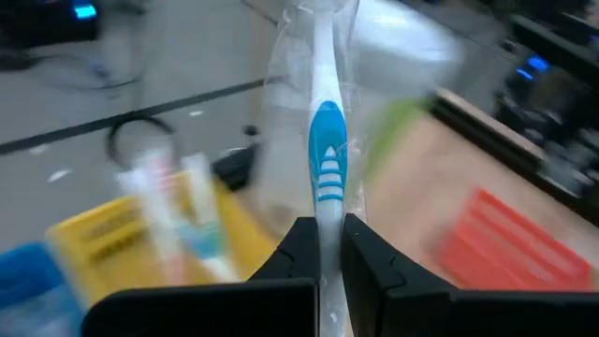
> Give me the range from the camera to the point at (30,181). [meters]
1.122
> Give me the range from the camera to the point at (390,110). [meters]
0.203
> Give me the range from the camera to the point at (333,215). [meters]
0.102
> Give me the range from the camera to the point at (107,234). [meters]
0.231
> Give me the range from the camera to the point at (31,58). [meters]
1.587
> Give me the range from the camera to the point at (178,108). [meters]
1.612
